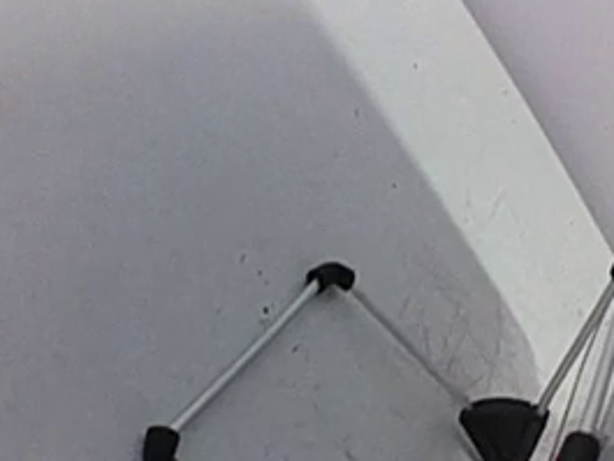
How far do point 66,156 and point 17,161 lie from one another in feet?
0.076

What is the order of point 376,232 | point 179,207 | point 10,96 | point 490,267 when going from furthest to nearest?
point 490,267 → point 376,232 → point 179,207 → point 10,96

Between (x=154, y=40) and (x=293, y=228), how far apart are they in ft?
0.382

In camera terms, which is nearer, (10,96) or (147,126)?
(10,96)

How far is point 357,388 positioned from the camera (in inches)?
13.57

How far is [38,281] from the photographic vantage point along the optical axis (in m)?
0.258

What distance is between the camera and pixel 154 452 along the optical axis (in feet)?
0.818

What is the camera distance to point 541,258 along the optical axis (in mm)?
571

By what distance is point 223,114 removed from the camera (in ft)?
1.269

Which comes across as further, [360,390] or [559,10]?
[559,10]

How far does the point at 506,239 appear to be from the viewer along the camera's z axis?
0.548 metres

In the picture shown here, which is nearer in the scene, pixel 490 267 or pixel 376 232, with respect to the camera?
pixel 376 232

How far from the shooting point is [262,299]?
0.333 m

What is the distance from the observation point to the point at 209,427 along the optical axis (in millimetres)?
275

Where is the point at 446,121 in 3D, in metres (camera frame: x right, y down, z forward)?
(0.104, -0.083, 0.585)

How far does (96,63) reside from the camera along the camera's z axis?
34.0cm

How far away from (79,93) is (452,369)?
233 millimetres

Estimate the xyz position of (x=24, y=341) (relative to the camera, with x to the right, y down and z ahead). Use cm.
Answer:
(-9.1, 3.4, 24.1)

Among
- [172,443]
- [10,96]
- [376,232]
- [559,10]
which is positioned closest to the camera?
[172,443]

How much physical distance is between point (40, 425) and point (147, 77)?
18.5 centimetres

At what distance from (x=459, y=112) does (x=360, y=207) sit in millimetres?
223

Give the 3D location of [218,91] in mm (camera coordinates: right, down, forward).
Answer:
(-45, -71, 395)

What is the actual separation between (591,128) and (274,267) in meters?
0.516
